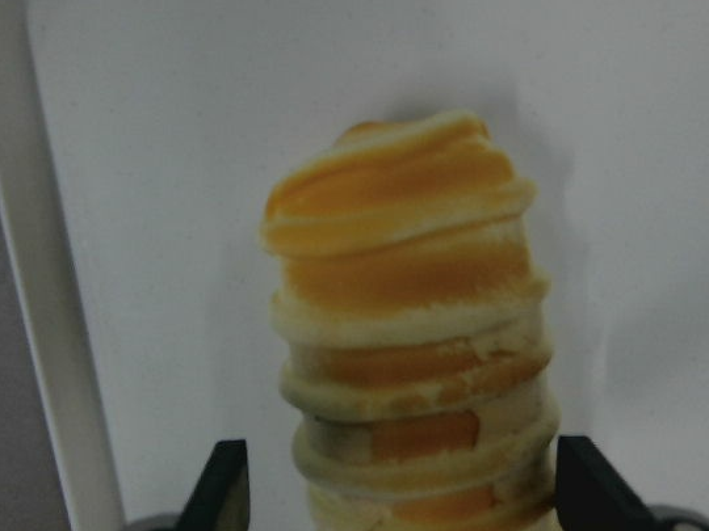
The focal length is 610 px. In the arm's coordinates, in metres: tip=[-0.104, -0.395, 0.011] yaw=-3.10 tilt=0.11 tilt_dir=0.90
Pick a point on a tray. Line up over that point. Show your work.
Tray: at (158, 68)
Spot straight below the gripper: (400, 463)
Gap right in the picture ≈ -0.062 m
Gap up in the picture ≈ 0.104 m
Picture right, in the arm's axes = (cos(yaw), sin(yaw)) = (cos(-3.10), sin(-3.10)) = (-0.999, -0.042)
Picture up, in the arm's axes = (-sin(yaw), cos(yaw)) = (0.042, -0.999)
Move = gap right × picture right + gap up × picture up = -0.062 × (-0.999, -0.042) + 0.104 × (0.042, -0.999) = (0.066, -0.101) m
Goal = tip + move = (-0.104, -0.395) + (0.066, -0.101) = (-0.038, -0.496) m
Distance to move = √(0.066² + (-0.101)²) = 0.121 m
Lined up before the move (within 0.02 m)? 0.121 ≥ 0.02, so no
